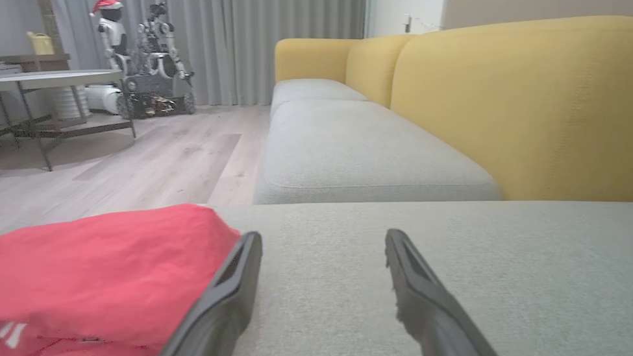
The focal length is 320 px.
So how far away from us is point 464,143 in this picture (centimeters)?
approx. 94.8 centimeters

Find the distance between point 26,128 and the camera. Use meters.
approx. 2.125 meters

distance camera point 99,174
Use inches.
approx. 64.6 inches

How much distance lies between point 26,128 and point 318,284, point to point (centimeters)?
approx. 269.9 centimeters

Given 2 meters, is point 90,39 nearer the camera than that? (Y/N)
N

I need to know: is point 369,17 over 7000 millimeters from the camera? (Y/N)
N

